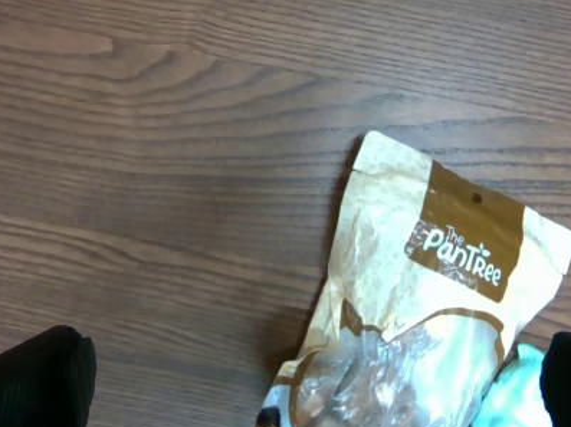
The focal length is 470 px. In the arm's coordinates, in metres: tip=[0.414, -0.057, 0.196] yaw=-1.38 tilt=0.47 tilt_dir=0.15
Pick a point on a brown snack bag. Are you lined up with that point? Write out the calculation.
Brown snack bag: pixel (449, 258)
Where the gripper would land: (301, 247)
Offset right in the picture ≈ 0.082 m
Offset up in the picture ≈ -0.002 m
Picture right, in the arm's axes = (cos(yaw), sin(yaw)) = (cos(-1.38), sin(-1.38)) = (0.190, -0.982)
Picture up, in the arm's axes = (-sin(yaw), cos(yaw)) = (0.982, 0.190)
Move = offset right × picture right + offset up × picture up = 0.082 × (0.190, -0.982) + (-0.002) × (0.982, 0.190) = (0.014, -0.081) m
New position = tip + move = (0.414, -0.057) + (0.014, -0.081) = (0.428, -0.138) m
Distance to move = √(0.014² + (-0.081)²) = 0.082 m
Lined up (within 0.02 m)? 0.082 ≥ 0.02, so no
